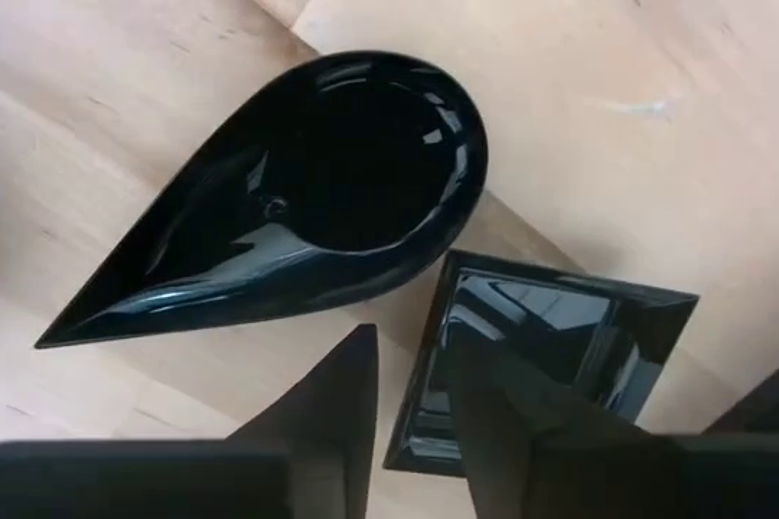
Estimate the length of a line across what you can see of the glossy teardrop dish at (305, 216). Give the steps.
Physical size: about 4.1 cm
Edge pixels: (191, 158), (338, 306)
Size in the image = sqrt((338 - 191)^2 + (306 - 158)^2) = 209 px
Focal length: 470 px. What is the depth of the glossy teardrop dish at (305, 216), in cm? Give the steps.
Depth = focal length * physical size / size in the image = 470 * 4.1 / 209 = 9.2 cm
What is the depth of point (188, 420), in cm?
13.0
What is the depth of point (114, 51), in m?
0.094
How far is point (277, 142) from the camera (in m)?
0.090
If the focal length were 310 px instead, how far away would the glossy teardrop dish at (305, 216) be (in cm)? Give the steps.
Depth = focal length * physical size / size in the image = 310 * 4.1 / 209 = 6.1 cm
